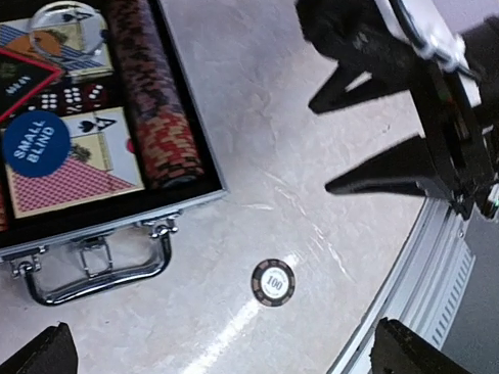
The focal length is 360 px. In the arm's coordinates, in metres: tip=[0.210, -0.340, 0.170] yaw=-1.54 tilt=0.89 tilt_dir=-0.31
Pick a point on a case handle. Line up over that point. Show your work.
Case handle: pixel (106, 280)
Going straight down, the gripper lands at: (134, 320)
Error right in the picture ≈ -0.020 m
Error up in the picture ≈ 0.028 m
Picture right, in the arm's axes = (cos(yaw), sin(yaw)) = (cos(-1.54), sin(-1.54)) = (0.031, -1.000)
Picture up, in the arm's axes = (-sin(yaw), cos(yaw)) = (1.000, 0.031)
Move = error right * picture right + error up * picture up = -0.020 * (0.031, -1.000) + 0.028 * (1.000, 0.031) = (0.027, 0.021) m
New position = tip + move = (0.210, -0.340) + (0.027, 0.021) = (0.237, -0.319) m
Distance to move = sqrt(0.027^2 + 0.021^2) = 0.034 m
Lined up to begin with (within 0.02 m)? 0.034 >= 0.02, so no
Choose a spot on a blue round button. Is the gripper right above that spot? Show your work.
Blue round button: pixel (36, 138)
Going straight down, the gripper lands at: (134, 320)
Error right in the picture ≈ -0.077 m
Error up in the picture ≈ 0.115 m
Picture right, in the arm's axes = (cos(yaw), sin(yaw)) = (cos(-1.54), sin(-1.54)) = (0.031, -1.000)
Picture up, in the arm's axes = (-sin(yaw), cos(yaw)) = (1.000, 0.031)
Move = error right * picture right + error up * picture up = -0.077 * (0.031, -1.000) + 0.115 * (1.000, 0.031) = (0.113, 0.081) m
New position = tip + move = (0.210, -0.340) + (0.113, 0.081) = (0.323, -0.259) m
Distance to move = sqrt(0.113^2 + 0.081^2) = 0.139 m
Lined up (within 0.02 m)? 0.139 >= 0.02, so no
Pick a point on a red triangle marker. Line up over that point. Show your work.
Red triangle marker: pixel (17, 76)
Going straight down, the gripper lands at: (134, 320)
Error right in the picture ≈ -0.099 m
Error up in the picture ≈ 0.156 m
Picture right, in the arm's axes = (cos(yaw), sin(yaw)) = (cos(-1.54), sin(-1.54)) = (0.031, -1.000)
Picture up, in the arm's axes = (-sin(yaw), cos(yaw)) = (1.000, 0.031)
Move = error right * picture right + error up * picture up = -0.099 * (0.031, -1.000) + 0.156 * (1.000, 0.031) = (0.153, 0.104) m
New position = tip + move = (0.210, -0.340) + (0.153, 0.104) = (0.363, -0.236) m
Distance to move = sqrt(0.153^2 + 0.104^2) = 0.185 m
Lined up to begin with (within 0.02 m)? 0.185 >= 0.02, so no
